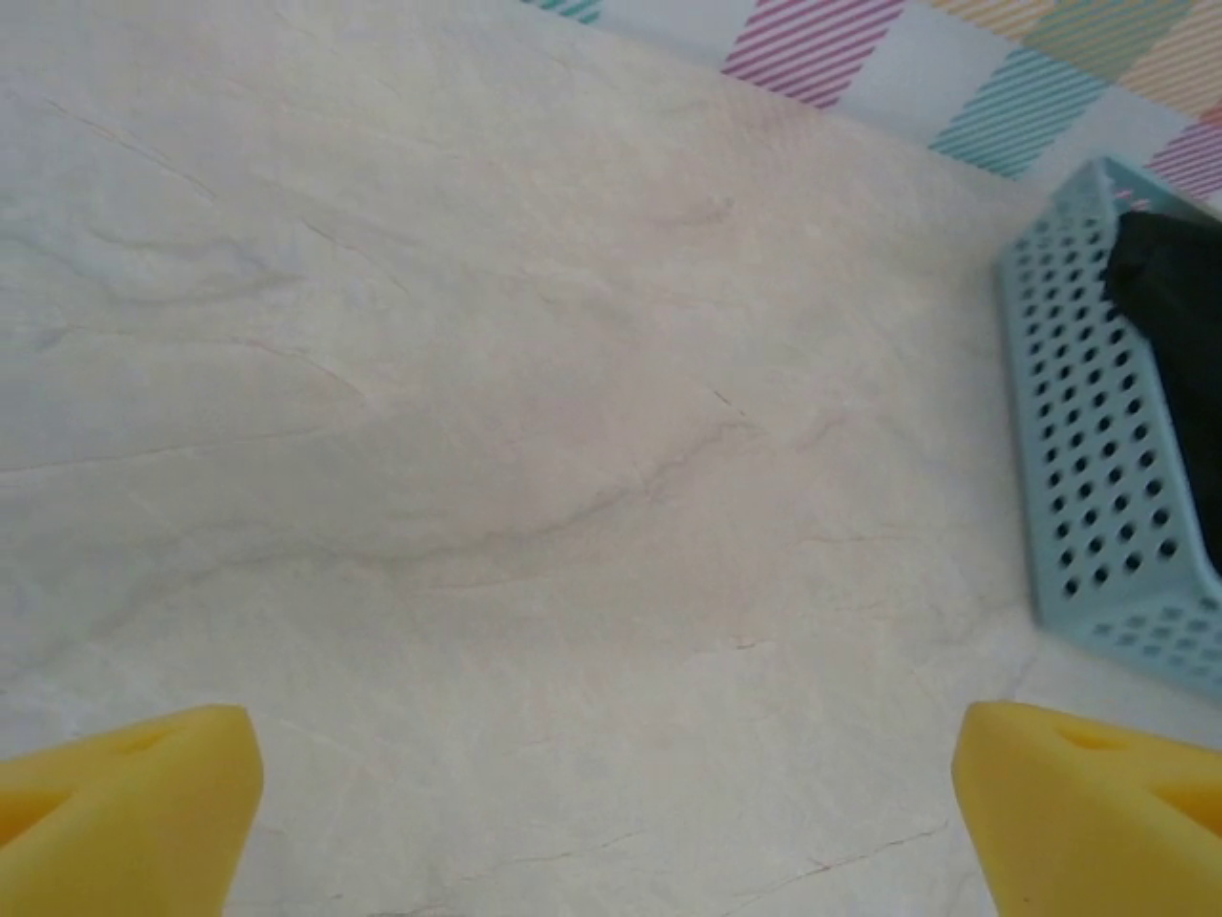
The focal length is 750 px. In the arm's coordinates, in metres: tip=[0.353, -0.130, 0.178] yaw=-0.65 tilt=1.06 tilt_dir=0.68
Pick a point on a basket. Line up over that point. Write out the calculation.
Basket: at (1127, 583)
Going straight down, the gripper lands at: (396, 847)
Error right in the image ≈ 0.283 m
Error up in the image ≈ 0.101 m
Image right, in the arm's axes = (cos(yaw), sin(yaw)) = (cos(-0.65), sin(-0.65)) = (0.796, -0.605)
Image up, in the arm's axes = (-sin(yaw), cos(yaw)) = (0.605, 0.796)
Move = error right · image right + error up · image up = 0.283 · (0.796, -0.605) + 0.101 · (0.605, 0.796) = (0.286, -0.091) m
Target = tip + move = (0.353, -0.130) + (0.286, -0.091) = (0.639, -0.221) m
Distance to move = √(0.286² + (-0.091)²) = 0.300 m
Already lined up (within 0.02 m)? 0.300 ≥ 0.02, so no
